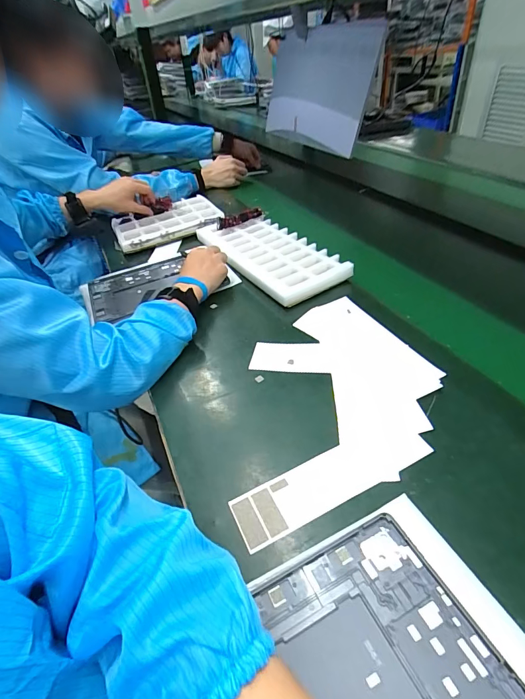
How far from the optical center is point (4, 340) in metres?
0.417

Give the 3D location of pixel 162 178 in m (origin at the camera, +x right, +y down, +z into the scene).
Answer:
(-0.282, -0.481, 1.054)

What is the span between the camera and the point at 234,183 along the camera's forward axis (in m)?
1.157

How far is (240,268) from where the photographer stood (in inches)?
27.96

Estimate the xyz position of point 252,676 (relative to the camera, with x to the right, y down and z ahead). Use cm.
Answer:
(-0.6, 17.9, 20.5)

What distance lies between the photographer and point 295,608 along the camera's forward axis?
1.008 ft

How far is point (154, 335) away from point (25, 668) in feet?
1.253

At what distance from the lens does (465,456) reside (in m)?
0.398

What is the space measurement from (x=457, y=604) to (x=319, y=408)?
226 mm

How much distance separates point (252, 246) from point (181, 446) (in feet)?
1.525

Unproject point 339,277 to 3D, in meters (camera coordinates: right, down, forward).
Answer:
(0.134, -0.126, 0.650)

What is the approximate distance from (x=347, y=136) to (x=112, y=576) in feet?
3.744

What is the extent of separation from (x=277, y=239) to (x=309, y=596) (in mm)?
637

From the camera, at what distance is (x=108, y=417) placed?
719 mm

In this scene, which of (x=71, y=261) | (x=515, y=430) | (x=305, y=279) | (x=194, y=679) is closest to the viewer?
(x=194, y=679)

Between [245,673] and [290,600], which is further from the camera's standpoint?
[290,600]

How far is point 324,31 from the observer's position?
92.8 centimetres

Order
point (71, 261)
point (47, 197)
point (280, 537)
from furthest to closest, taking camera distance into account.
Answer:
point (71, 261)
point (47, 197)
point (280, 537)

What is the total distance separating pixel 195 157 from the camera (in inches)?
49.60

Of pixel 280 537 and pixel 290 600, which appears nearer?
pixel 290 600

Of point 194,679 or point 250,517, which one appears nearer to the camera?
point 194,679

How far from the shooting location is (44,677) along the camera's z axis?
195 mm

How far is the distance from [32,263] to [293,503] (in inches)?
22.73
